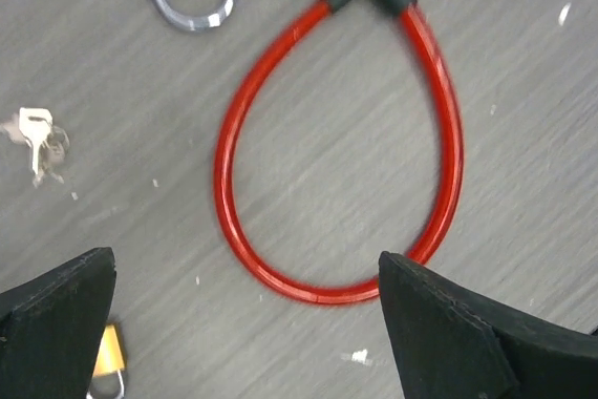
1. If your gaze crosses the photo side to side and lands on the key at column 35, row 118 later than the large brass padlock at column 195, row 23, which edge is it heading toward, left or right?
Left.
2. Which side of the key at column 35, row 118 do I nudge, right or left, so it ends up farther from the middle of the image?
Right.
